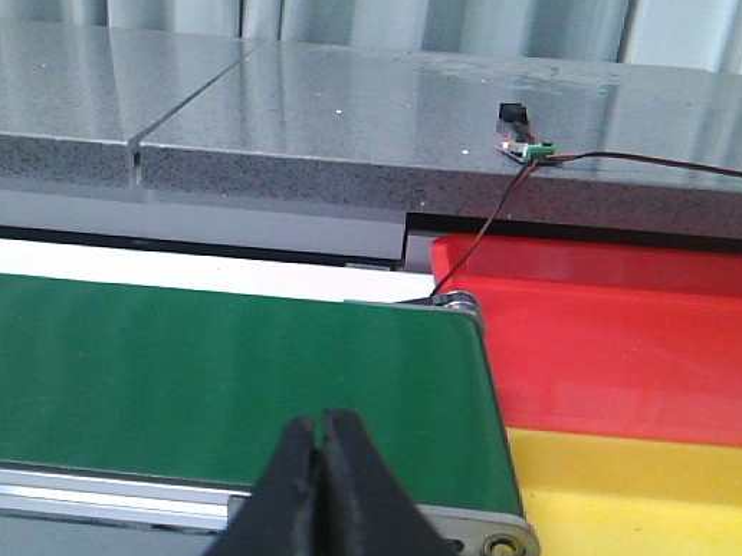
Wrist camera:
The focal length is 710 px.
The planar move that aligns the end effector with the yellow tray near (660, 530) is 16.3 cm to the right and 16.6 cm down.
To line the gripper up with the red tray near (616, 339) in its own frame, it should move 21.0 cm to the right and 15.1 cm down.
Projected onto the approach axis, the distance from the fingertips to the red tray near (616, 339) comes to 36.8 cm.
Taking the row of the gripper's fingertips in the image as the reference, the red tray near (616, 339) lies above it.
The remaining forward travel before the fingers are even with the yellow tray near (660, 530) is 18.4 cm.
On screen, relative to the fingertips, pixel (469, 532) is lower.
